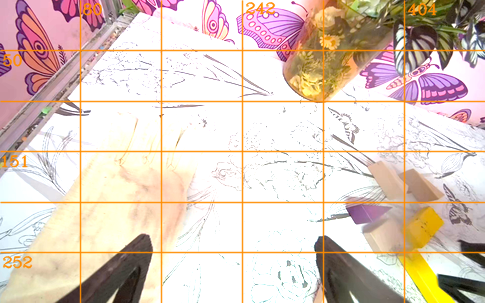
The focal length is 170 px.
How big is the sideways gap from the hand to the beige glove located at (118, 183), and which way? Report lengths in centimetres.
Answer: 14.4 centimetres to the left.
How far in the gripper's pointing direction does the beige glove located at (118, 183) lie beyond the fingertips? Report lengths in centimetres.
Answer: ~10.9 centimetres.
